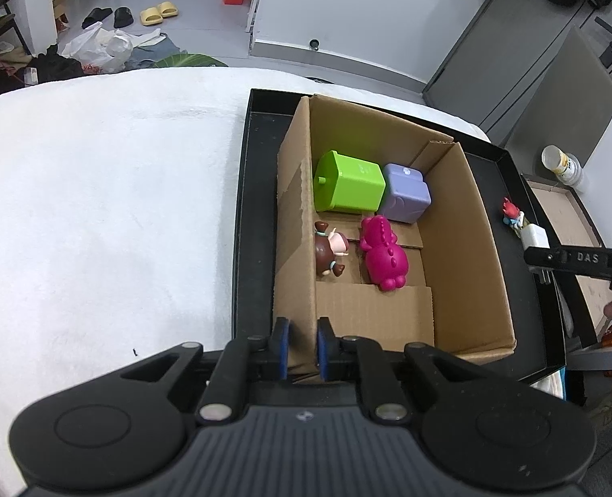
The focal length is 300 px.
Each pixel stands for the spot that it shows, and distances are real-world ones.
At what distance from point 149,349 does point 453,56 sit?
5.497 feet

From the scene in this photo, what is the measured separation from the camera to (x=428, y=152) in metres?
0.274

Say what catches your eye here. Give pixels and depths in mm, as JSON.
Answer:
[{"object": "cardboard box", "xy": [464, 242], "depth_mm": 240}, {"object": "brown figurine", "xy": [329, 254], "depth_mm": 240}, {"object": "green block", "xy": [348, 182], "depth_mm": 247}, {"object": "pink dinosaur", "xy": [384, 254], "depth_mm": 247}, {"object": "purple block", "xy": [406, 198], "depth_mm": 268}]

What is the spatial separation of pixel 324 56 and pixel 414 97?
0.535 m

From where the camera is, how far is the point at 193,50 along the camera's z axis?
110.1 cm

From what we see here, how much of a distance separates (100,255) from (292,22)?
1.329 meters

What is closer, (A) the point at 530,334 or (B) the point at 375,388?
(B) the point at 375,388

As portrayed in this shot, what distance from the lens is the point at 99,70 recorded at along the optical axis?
2.508 feet

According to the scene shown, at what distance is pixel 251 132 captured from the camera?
12.51 inches

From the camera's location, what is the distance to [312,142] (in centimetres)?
26.1

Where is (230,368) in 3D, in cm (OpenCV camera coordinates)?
(-2.1, 3.3, 7.7)

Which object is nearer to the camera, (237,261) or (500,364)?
(237,261)

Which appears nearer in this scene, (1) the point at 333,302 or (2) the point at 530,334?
(1) the point at 333,302

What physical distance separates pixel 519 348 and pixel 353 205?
0.289m

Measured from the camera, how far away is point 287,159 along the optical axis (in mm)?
226

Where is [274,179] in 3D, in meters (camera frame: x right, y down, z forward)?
(-0.032, -0.070, 0.295)

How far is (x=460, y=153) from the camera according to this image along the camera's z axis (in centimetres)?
25.1

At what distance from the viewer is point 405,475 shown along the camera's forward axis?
40mm
